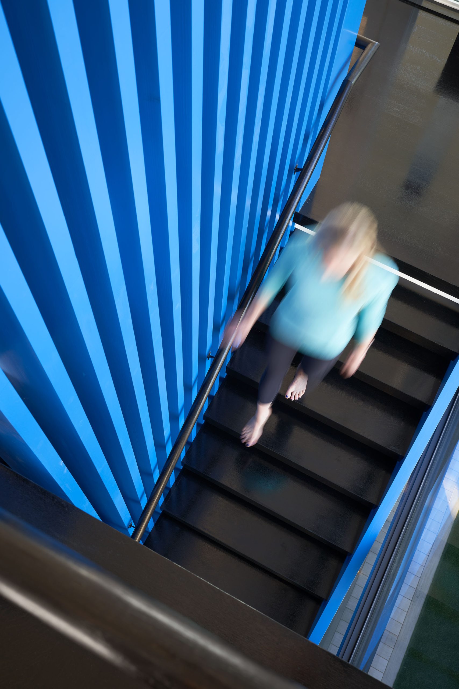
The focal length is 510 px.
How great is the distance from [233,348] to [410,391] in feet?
4.42

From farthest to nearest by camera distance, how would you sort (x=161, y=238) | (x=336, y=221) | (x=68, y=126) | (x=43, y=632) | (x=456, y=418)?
(x=456, y=418) → (x=336, y=221) → (x=161, y=238) → (x=68, y=126) → (x=43, y=632)

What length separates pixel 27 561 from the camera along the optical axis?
15.3 inches

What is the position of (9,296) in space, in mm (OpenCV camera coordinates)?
(-493, -107, 1146)

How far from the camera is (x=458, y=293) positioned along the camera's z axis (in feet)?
12.6

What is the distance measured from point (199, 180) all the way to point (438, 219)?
300 cm

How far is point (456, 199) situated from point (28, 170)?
4276 mm

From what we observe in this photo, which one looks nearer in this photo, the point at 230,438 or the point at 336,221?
the point at 336,221

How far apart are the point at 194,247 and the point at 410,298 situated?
2.41 metres

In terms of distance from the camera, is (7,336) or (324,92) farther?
(324,92)

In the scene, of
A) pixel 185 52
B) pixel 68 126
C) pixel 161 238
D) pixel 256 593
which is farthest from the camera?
pixel 256 593

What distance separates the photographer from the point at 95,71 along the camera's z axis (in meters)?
1.17

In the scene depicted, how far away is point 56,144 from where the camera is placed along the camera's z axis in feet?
3.71

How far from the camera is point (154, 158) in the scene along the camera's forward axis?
5.08 ft

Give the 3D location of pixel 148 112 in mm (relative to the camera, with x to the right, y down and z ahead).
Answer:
(-225, -645, 1427)

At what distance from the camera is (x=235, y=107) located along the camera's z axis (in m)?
2.03

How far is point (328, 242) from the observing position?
2.57 metres

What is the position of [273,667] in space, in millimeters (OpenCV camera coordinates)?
(64, 474, 753)

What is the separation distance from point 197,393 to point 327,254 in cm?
134

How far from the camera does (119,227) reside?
1.54 meters

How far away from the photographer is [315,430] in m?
3.97

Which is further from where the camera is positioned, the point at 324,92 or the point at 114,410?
the point at 324,92

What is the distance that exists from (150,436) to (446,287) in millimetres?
2521
